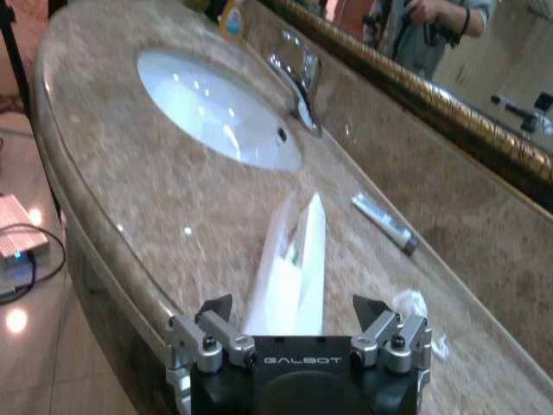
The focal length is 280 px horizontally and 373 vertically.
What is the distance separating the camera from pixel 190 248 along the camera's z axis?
26.6cm

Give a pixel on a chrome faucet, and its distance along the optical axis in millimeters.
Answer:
[303,105], 676 millimeters

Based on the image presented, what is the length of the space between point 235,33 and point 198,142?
2.608ft

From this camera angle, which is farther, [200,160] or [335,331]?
[200,160]

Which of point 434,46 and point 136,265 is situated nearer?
point 136,265

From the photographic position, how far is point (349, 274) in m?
0.338

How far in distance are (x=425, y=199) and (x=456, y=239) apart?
75mm

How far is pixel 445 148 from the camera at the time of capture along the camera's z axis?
48.8cm

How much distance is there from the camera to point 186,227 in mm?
282

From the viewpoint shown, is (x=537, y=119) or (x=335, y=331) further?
(x=537, y=119)

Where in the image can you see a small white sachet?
(416, 306)

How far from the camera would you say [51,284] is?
3.600 ft

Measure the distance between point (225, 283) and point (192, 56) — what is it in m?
0.609

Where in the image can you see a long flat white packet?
[294,260]

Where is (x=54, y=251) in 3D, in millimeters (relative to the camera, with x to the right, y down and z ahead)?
(-928, 111, 1162)

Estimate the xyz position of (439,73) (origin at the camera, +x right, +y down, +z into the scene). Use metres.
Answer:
(0.919, -0.607, 1.581)

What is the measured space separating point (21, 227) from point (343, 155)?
124.8 cm

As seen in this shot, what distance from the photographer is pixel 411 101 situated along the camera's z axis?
54.1 cm

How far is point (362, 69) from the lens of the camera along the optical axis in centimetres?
64.4

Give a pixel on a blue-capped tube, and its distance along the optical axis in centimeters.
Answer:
[384,221], 45.6 centimeters

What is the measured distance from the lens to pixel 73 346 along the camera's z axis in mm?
996
